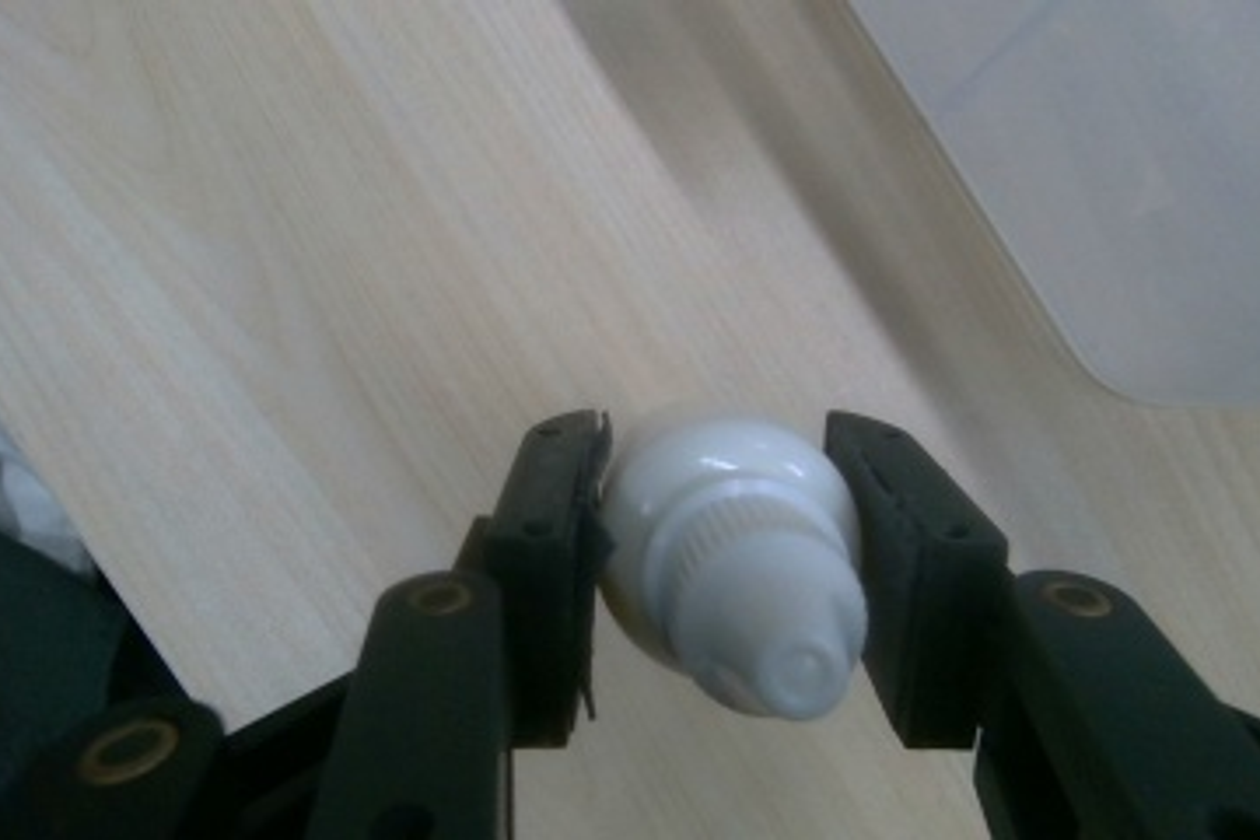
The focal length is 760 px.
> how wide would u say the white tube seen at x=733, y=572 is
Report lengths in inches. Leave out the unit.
1.1
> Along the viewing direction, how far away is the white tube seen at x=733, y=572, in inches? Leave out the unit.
2.8
